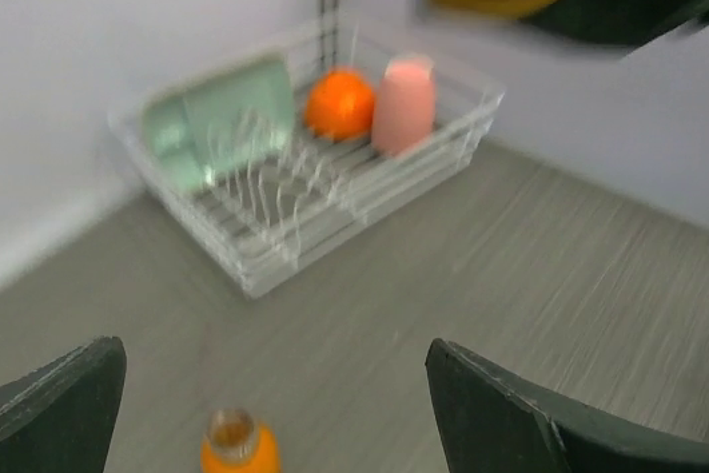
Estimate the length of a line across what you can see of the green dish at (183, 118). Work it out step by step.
True span: about 12.2 cm
Edge pixels: (206, 78), (238, 166)
Apparent span = sqrt((238 - 206)^2 + (166 - 78)^2) = 94 px
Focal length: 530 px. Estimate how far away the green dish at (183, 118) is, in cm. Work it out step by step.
Distance = focal length * true span / apparent span = 530 * 12.2 / 94 = 68.8 cm
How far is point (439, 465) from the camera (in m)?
0.474
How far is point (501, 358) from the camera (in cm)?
54.0
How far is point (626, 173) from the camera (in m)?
0.696
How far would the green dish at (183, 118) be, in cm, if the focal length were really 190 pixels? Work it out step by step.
Distance = focal length * true span / apparent span = 190 * 12.2 / 94 = 24.7 cm
